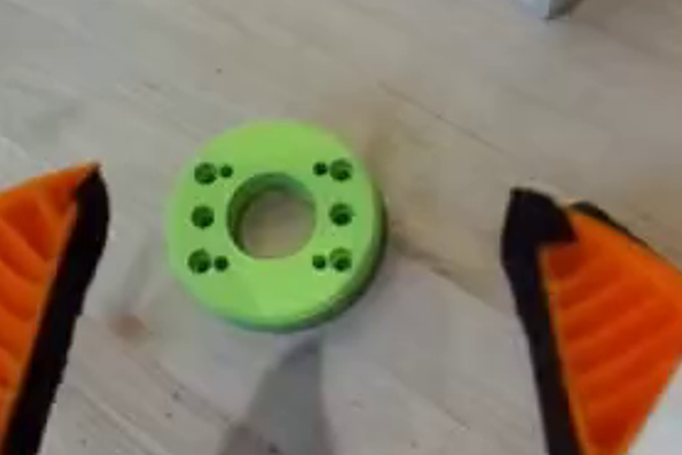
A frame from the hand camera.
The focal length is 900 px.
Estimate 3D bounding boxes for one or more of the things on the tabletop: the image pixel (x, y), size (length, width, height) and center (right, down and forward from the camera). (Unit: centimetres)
- green round disc: [341, 259], [8.6, 8.3, 2.1], [-2.6, 0.0, 37.6] cm

